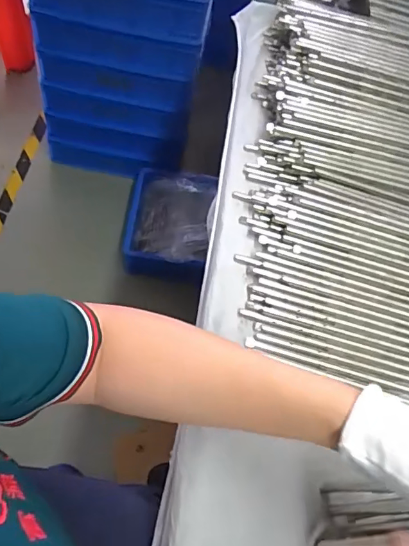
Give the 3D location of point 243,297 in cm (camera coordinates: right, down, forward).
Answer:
(4.0, 2.3, 48.7)

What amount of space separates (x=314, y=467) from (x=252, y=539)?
78 mm

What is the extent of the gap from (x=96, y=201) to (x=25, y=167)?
0.803 feet

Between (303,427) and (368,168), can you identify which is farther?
(368,168)

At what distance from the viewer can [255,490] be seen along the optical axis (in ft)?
1.334

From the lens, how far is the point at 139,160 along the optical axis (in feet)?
4.646

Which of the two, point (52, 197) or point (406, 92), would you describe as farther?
point (52, 197)

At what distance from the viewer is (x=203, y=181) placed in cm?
131.6

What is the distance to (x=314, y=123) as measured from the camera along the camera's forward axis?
563 mm

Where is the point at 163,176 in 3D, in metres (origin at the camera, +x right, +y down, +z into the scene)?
(-0.118, -0.283, 1.344)

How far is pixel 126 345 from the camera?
1.135 feet

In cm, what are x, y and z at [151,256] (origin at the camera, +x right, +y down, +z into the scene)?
(-13.5, -4.7, 121.6)

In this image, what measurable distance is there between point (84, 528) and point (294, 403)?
25.0 cm

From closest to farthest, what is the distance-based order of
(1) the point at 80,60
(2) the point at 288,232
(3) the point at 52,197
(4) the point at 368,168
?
(2) the point at 288,232
(4) the point at 368,168
(1) the point at 80,60
(3) the point at 52,197

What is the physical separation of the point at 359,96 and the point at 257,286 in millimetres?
287

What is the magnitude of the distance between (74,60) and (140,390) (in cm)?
100.9

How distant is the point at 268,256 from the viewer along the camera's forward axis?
50.5cm

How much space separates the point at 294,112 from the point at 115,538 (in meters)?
0.476

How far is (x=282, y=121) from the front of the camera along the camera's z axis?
0.565m

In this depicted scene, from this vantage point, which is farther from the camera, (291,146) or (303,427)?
(291,146)

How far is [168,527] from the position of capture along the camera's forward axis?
1.284 feet

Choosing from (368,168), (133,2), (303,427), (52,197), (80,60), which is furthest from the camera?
(52,197)

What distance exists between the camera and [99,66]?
1123mm
